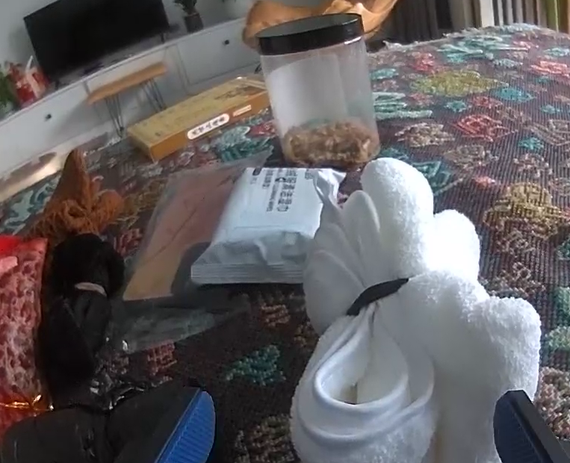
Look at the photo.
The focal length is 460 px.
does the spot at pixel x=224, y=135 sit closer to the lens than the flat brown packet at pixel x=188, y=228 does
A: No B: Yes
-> A
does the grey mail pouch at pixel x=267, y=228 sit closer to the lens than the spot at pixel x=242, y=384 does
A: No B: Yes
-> A
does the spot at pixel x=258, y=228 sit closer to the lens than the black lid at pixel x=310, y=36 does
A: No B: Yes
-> B
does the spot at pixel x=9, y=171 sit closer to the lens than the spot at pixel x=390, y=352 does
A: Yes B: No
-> B
